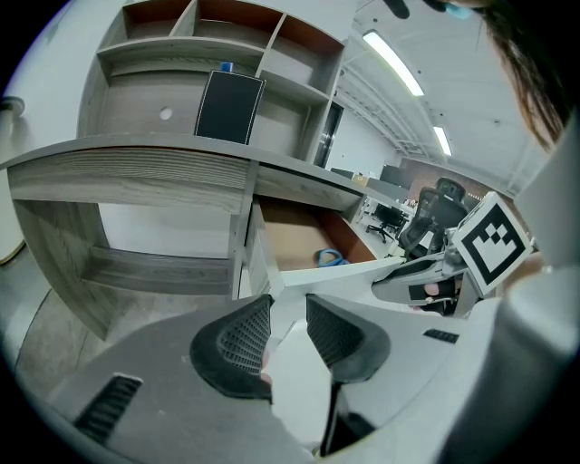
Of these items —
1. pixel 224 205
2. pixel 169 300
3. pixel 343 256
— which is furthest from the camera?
pixel 169 300

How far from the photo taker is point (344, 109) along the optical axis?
8.839ft

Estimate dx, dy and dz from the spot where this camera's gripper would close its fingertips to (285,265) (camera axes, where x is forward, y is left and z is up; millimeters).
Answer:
(94, 12, -1)

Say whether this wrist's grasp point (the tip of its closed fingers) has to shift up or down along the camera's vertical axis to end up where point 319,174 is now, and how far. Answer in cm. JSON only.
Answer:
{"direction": "up", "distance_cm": 11.5}

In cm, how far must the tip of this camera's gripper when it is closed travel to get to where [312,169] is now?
12.3

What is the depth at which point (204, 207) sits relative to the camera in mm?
155

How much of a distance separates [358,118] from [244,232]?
178.49 inches

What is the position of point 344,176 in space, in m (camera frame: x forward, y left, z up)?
(2.829, -1.257, 1.217)

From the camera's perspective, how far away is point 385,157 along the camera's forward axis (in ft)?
12.228

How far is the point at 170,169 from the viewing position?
0.118m

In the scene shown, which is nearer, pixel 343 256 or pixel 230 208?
pixel 230 208

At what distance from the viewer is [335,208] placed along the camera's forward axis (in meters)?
0.263

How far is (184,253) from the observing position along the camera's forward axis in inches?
17.21

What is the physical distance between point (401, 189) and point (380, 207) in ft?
2.130

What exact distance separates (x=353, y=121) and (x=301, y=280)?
4.447 meters

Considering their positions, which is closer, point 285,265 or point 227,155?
point 227,155

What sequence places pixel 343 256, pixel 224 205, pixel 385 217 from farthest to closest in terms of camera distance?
pixel 385 217, pixel 343 256, pixel 224 205

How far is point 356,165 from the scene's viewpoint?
11.747ft

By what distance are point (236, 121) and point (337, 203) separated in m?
0.218

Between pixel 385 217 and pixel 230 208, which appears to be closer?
pixel 230 208

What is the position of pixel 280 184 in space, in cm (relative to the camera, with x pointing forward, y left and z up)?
(19.0, 1.2, 6.6)

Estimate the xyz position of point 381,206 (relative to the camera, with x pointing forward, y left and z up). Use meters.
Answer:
(2.331, -1.799, 0.471)

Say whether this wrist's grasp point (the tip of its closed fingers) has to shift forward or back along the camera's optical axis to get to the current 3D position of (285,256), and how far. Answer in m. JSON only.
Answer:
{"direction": "forward", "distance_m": 0.107}

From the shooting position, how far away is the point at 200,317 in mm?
67

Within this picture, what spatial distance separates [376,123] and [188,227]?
4.696 m

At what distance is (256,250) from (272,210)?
14.0 cm

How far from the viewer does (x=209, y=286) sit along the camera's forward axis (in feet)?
1.394
